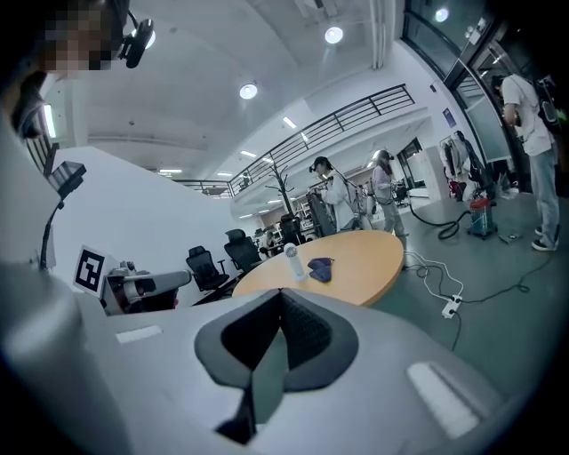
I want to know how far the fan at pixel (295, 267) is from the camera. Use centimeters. I'd say 56.5 centimeters.
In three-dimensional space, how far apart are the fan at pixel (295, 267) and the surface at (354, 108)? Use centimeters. 417.3 centimeters or so.
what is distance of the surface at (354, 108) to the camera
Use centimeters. 262.6 centimeters.
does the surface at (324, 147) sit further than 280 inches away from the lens No.
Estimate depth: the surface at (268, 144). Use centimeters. 556.3 centimeters or so.
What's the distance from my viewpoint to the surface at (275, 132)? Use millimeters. About 4951 millimeters.
